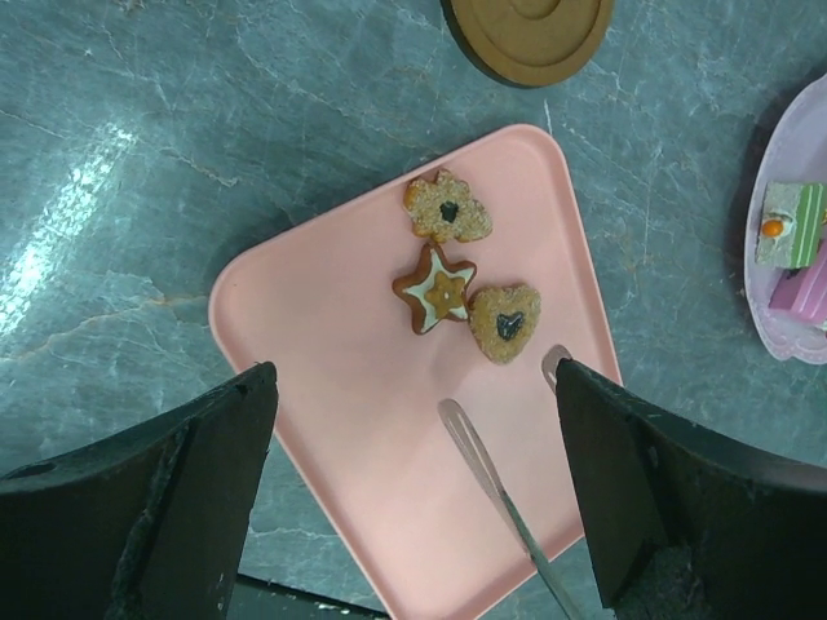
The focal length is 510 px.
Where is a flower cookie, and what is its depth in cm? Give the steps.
Pixel: (443, 209)
Edge pixels: (413, 223), (473, 199)
Span in the image = sqrt((473 - 413)^2 + (223 - 199)^2) = 65 px
Actual span: about 3.7 cm
Distance from the camera = focal length * actual span / span in the image = 510 * 3.7 / 65 = 29.0 cm
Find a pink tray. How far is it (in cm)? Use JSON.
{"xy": [305, 302], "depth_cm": 26.8}
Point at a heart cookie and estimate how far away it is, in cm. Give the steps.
Pixel: (504, 313)
Edge pixels: (505, 287), (505, 363)
Span in the image = 363 - 287 = 76 px
Actual span: about 4.8 cm
Distance from the camera = focal length * actual span / span in the image = 510 * 4.8 / 76 = 32.2 cm
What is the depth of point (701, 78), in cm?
34.8
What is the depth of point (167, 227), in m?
0.235
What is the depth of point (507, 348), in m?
0.317
